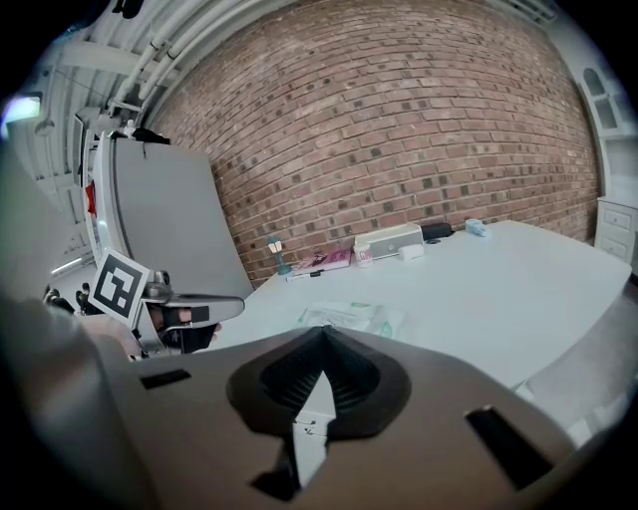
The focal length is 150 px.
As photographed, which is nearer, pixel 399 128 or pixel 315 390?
pixel 315 390

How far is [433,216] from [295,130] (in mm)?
728

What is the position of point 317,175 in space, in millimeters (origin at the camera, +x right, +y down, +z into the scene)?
(-18, -345, 622)

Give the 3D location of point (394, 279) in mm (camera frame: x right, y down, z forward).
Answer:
(194, 69, 378)

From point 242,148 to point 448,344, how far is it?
3.382 ft

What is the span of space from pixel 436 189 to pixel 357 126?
0.432 metres

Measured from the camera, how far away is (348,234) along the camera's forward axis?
676 millimetres

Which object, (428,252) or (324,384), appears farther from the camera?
(428,252)

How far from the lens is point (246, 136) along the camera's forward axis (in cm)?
62.2

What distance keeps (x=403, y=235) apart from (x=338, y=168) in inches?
15.12

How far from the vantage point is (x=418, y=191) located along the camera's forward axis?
1.806 feet

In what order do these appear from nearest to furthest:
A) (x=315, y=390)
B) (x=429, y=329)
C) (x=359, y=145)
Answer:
(x=315, y=390) → (x=429, y=329) → (x=359, y=145)

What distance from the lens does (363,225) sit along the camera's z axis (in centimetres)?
64.8

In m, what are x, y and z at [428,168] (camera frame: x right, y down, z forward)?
(0.450, -0.360, 0.509)

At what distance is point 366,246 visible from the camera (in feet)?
1.575

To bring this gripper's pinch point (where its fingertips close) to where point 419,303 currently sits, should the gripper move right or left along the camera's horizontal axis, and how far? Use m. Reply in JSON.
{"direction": "right", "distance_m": 0.203}

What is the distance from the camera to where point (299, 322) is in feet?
0.910

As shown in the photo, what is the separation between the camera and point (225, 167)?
2.293 ft

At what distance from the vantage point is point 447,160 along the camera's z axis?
0.474 m

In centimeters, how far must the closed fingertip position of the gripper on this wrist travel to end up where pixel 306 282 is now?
43.3

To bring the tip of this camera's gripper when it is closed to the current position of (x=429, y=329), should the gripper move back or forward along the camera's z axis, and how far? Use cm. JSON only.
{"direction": "forward", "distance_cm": 9.5}

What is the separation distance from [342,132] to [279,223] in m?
0.511

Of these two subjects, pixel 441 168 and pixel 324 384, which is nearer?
pixel 324 384

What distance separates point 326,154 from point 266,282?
0.626 m

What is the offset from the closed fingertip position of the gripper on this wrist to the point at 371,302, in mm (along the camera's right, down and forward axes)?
(120, 57, 217)

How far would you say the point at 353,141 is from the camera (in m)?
0.545

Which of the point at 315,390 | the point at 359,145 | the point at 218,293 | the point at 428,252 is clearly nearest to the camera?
the point at 315,390
